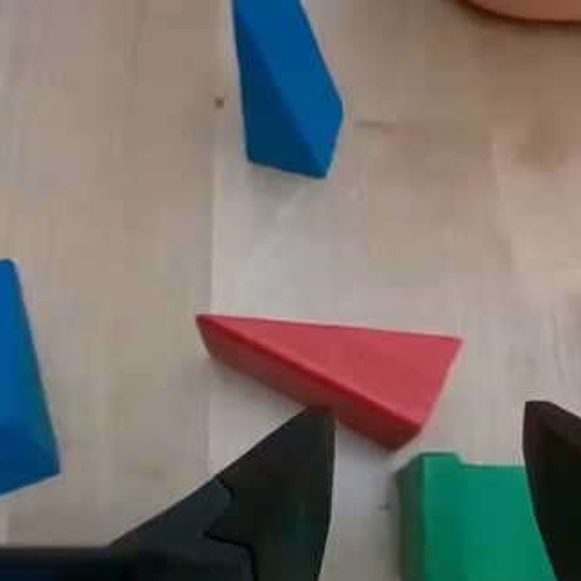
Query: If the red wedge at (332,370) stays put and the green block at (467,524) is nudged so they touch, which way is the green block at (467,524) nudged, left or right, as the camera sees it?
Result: left
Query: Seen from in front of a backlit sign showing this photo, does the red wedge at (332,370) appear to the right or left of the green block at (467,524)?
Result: left
